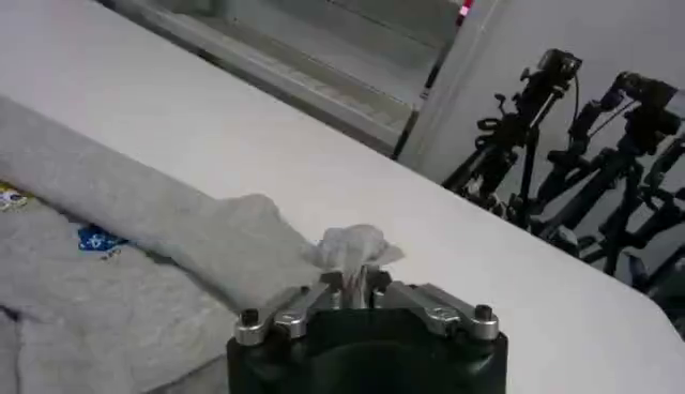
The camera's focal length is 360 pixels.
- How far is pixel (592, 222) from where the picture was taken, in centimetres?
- 121.6 centimetres
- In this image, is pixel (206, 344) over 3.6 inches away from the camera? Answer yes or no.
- yes
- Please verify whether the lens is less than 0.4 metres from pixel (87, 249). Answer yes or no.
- yes
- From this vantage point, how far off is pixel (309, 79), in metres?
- 1.095 metres
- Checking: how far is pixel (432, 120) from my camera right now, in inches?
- 49.9 inches
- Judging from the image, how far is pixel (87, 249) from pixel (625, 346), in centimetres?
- 48.9 centimetres
